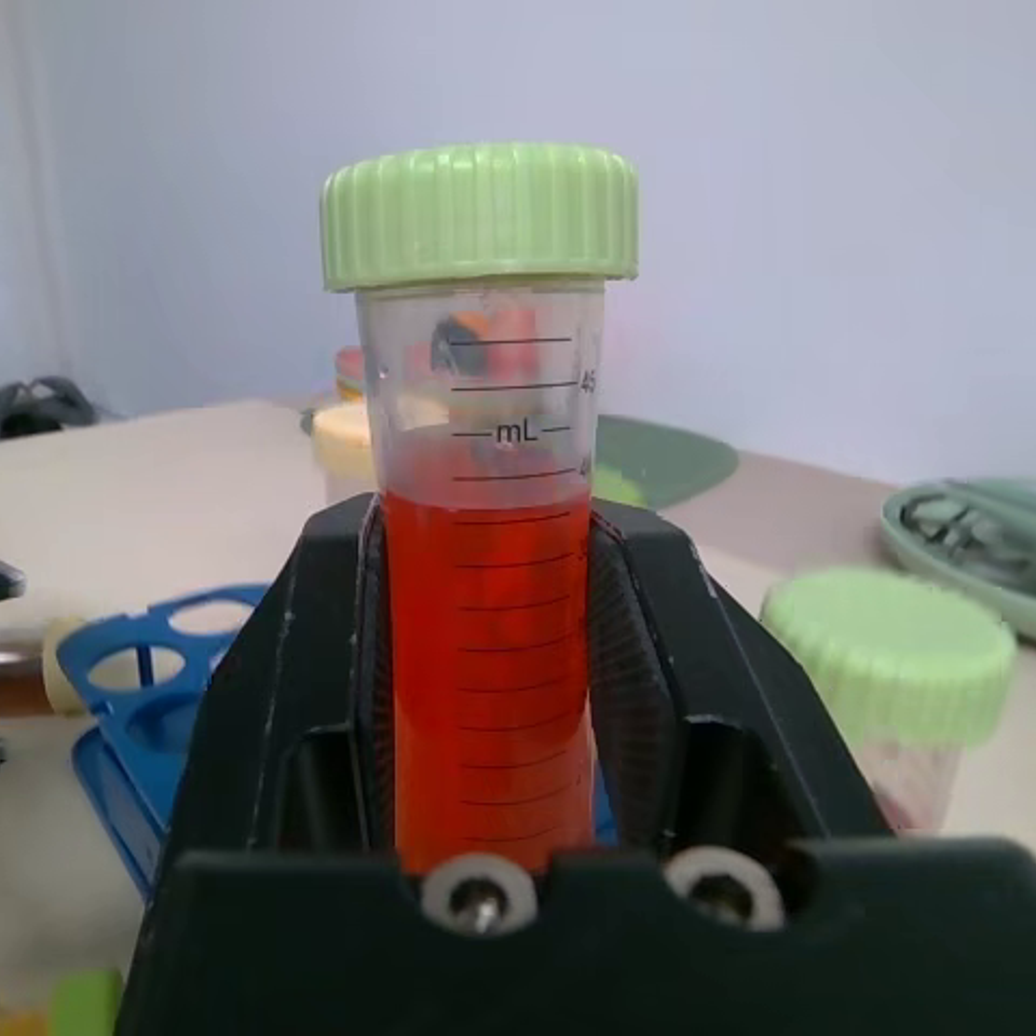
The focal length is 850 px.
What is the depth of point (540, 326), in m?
0.080
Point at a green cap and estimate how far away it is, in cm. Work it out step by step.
Location: (469, 210)
Endpoints: (321, 221), (638, 207)
Apparent size = √((638 − 321)² + (221 − 207)²) = 317 px
Real size ≈ 3.0 cm
Depth = focal length × real size ÷ apparent size = 850 × 3.0 ÷ 317 = 8.0 cm
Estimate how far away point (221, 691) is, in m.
0.067
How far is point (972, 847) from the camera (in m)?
0.059
